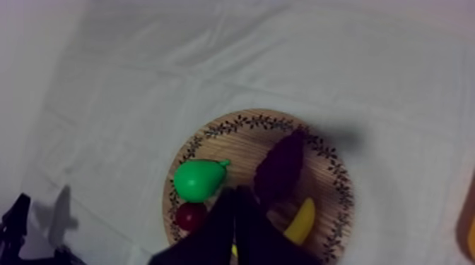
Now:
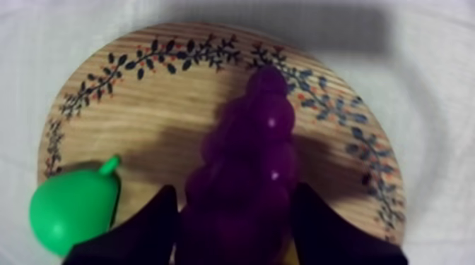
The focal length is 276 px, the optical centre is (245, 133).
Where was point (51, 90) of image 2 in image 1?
[198, 122]
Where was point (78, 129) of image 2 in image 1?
[211, 143]
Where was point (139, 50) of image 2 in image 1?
[253, 117]
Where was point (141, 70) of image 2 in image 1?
[252, 125]
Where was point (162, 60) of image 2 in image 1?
[262, 123]
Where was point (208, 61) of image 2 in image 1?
[280, 127]
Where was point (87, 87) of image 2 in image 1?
[223, 126]
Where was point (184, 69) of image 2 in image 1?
[270, 128]
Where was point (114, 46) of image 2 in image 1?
[242, 112]
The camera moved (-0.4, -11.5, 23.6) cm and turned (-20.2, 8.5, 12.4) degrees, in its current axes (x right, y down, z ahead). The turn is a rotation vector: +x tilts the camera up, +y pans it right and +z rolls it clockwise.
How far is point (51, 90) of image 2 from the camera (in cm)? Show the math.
Same point in image 1: (198, 122)
Lens distortion: too large to triangulate
Estimated depth ≈ 18.9 cm
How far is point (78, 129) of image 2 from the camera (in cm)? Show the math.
Same point in image 1: (211, 143)
Lens distortion: too large to triangulate
Estimated depth ≈ 18.3 cm
